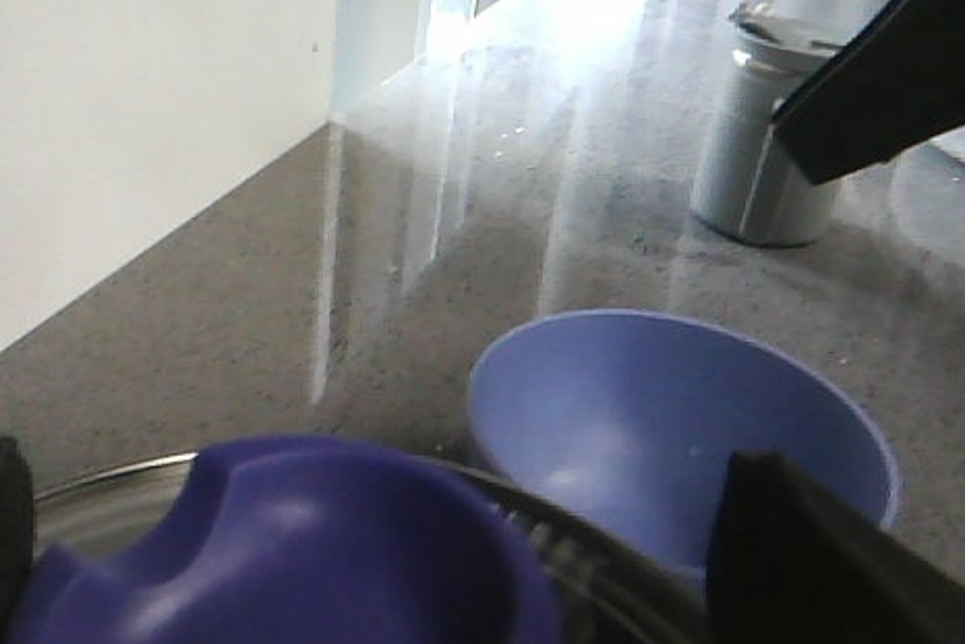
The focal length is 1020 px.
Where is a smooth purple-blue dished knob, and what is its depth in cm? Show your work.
Pixel: (328, 603)
Opposite edges: (23, 600), (553, 600)
Apparent span = 553 - 23 = 530 px
Real span ≈ 5.9 cm
Depth = focal length · real span / apparent span = 1020 · 5.9 / 530 = 11.4 cm
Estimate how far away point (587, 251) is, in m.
0.61
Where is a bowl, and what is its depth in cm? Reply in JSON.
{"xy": [618, 413], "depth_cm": 42.8}
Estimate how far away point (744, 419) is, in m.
0.43
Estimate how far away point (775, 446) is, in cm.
42.8
